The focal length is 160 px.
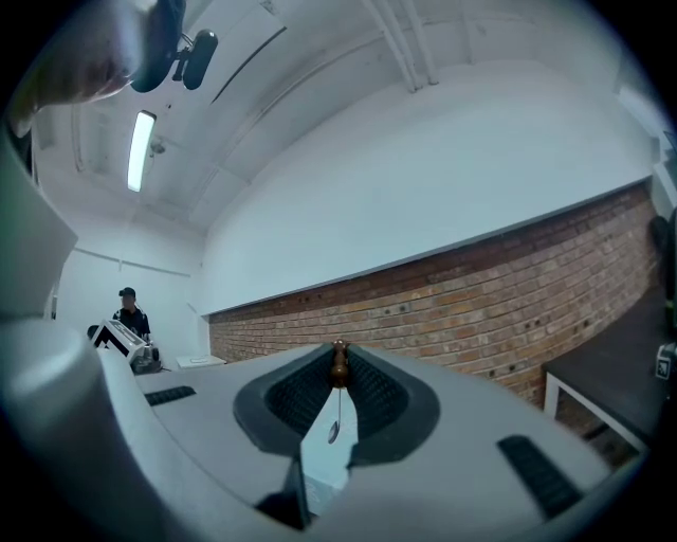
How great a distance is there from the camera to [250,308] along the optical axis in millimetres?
1520

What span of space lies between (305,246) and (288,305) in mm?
513

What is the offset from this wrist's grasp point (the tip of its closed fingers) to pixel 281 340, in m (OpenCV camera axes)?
(-0.462, 0.536, 1.089)

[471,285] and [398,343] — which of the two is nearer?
[471,285]

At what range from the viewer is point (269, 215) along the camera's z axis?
53.82 inches

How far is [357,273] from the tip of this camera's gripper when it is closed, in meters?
0.729

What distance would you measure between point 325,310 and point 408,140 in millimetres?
1212

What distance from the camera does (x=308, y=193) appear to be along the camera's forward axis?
1.132 meters

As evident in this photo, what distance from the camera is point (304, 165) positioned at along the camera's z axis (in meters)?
1.251

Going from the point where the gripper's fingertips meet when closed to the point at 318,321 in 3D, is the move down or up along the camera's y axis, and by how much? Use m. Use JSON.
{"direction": "down", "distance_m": 0.306}

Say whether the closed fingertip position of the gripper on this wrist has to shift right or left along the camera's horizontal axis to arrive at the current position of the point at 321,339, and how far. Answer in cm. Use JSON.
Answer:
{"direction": "left", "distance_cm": 11.5}

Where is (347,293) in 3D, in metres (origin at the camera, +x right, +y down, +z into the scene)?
(0.050, 0.157, 0.968)

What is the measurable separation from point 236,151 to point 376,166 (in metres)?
1.735

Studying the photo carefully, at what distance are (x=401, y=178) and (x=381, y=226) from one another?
11.75 inches

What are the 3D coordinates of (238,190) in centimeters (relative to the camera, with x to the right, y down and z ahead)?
(-146.5, -113.6, 195.7)

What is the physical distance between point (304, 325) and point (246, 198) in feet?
5.671

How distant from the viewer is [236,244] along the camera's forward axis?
1656 millimetres

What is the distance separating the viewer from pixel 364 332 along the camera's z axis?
0.864 m

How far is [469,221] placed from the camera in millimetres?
566

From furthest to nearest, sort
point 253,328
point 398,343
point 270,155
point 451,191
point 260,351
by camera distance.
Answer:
point 270,155 → point 253,328 → point 260,351 → point 398,343 → point 451,191

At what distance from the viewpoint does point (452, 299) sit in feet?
2.183

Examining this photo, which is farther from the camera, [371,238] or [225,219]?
[225,219]

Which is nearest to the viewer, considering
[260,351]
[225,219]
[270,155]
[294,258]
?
[294,258]

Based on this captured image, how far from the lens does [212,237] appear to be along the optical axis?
7.717 ft

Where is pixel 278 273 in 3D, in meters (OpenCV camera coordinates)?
(-0.447, 0.040, 1.132)

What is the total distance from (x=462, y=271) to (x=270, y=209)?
1551 mm

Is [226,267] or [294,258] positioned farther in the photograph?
[226,267]
